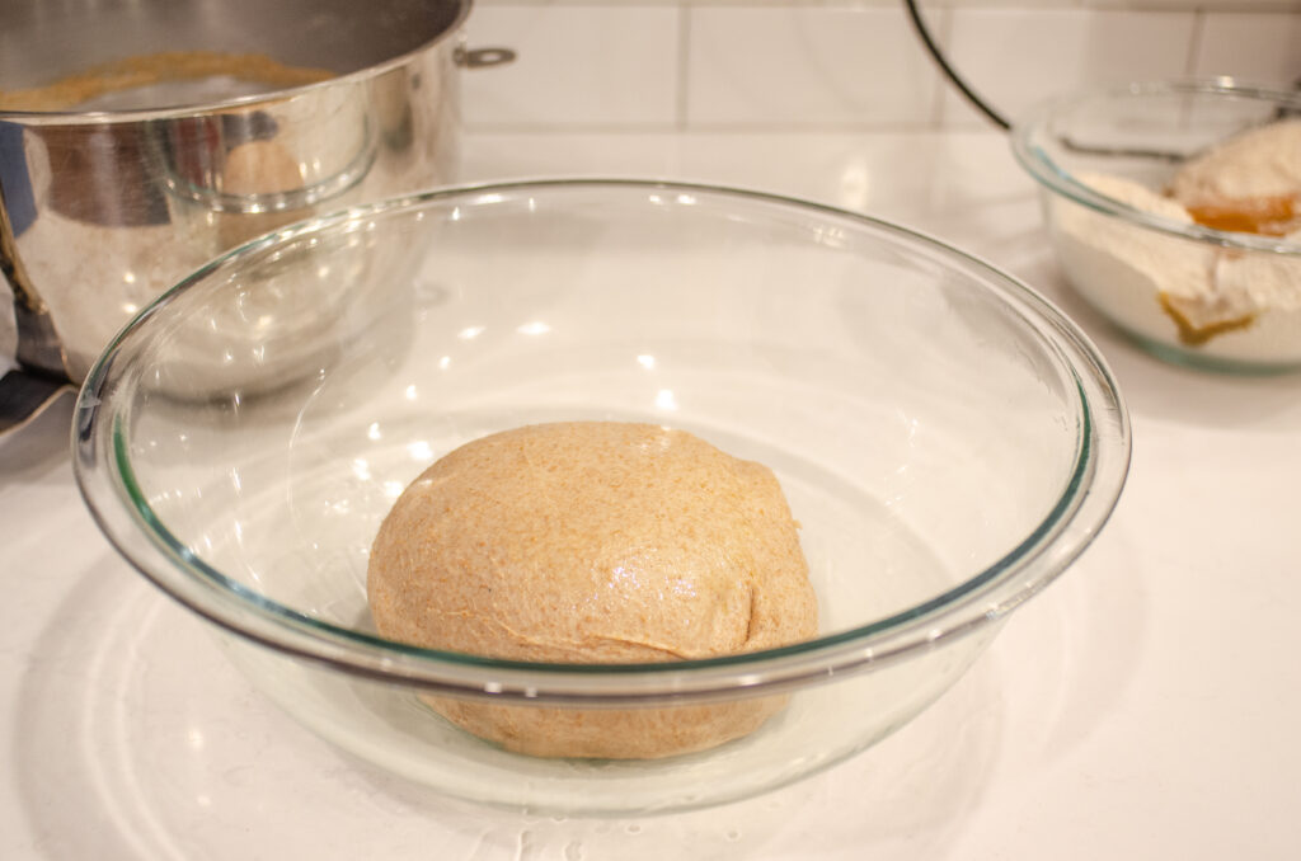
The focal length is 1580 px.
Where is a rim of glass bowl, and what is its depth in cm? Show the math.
Pixel: (626, 678)
Endpoints: (103, 530), (1118, 490)
Size in the image = √((1118 - 103)² + (530 - 490)²) = 1016 px
Real size ≈ 24.1 cm
Depth = focal length × real size / size in the image = 1580 × 24.1 / 1016 = 37.5 cm
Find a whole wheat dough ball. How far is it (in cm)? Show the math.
Pixel: (593, 574)
Endpoints: (371, 554), (812, 593)
Size in the image = √((812 - 371)² + (593 - 554)²) = 443 px
Real size ≈ 12.4 cm
Depth = focal length × real size / size in the image = 1580 × 12.4 / 443 = 44.2 cm
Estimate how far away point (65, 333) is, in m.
0.511
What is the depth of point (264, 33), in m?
0.635
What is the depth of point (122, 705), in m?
0.453
